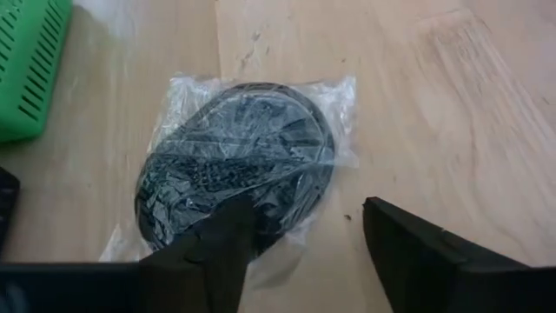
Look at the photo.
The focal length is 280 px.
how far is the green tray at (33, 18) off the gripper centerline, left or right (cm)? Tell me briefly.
Approximately 15.7 cm left.
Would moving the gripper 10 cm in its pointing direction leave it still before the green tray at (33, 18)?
No.
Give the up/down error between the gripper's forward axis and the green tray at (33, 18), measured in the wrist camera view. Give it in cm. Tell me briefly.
About 7.4 cm up.
